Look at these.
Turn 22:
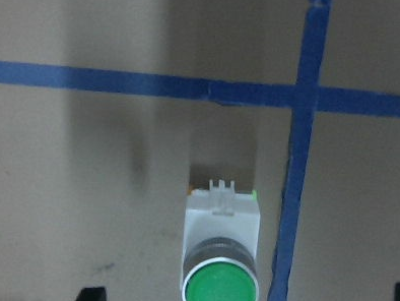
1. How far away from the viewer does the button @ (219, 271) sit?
16.1 centimeters
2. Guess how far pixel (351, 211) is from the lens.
22.1 centimeters
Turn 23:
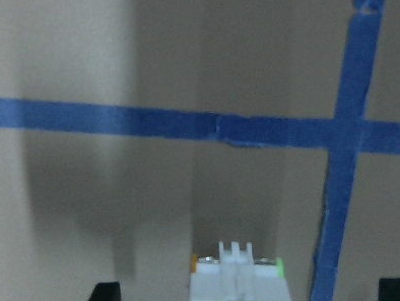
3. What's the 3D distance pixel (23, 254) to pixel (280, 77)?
10.8 centimeters
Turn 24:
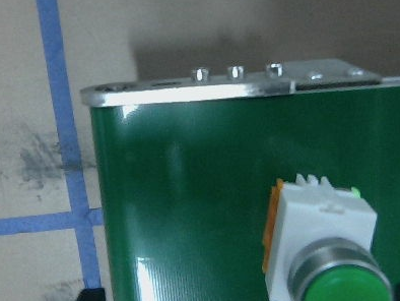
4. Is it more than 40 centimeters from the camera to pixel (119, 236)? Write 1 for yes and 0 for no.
0
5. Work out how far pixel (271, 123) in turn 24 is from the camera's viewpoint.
18.0 centimeters
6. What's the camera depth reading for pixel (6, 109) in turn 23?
15.2 centimeters
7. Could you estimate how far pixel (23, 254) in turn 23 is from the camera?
17.0 centimeters
